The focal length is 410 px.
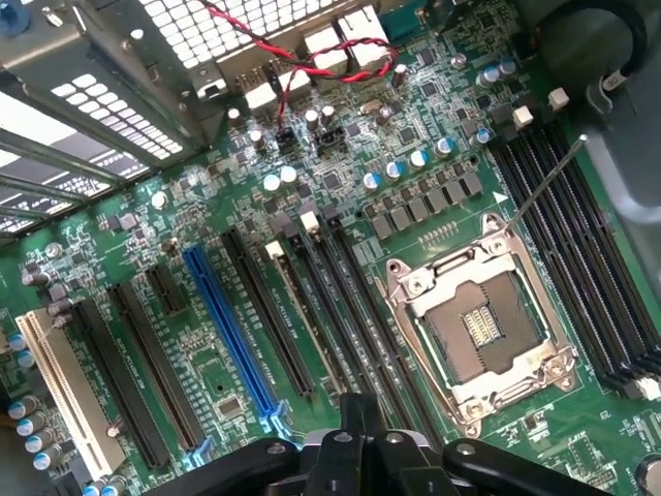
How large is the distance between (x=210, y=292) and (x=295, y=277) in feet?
0.140

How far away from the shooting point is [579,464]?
0.213 meters

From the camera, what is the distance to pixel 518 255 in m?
0.211

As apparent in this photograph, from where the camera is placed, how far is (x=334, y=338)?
0.209 meters

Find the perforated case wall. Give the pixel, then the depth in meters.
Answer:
(103,84), 0.120 meters

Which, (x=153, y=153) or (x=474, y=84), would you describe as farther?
(x=474, y=84)

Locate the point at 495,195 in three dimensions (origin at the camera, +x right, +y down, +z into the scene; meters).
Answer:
(0.087, -0.030, 0.213)

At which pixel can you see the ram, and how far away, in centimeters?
(310,316), 20.7 centimeters

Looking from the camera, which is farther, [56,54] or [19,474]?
[19,474]

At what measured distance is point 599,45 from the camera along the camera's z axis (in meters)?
0.181

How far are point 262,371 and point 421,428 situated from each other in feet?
0.285

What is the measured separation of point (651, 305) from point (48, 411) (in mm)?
317

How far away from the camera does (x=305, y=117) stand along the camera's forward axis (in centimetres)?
20.9

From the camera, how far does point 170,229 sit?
0.207 metres

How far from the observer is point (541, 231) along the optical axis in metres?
0.208

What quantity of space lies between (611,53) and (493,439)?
7.62 inches

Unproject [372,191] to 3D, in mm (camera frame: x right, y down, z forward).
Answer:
(22, -32, 211)

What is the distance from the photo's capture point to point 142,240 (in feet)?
0.677
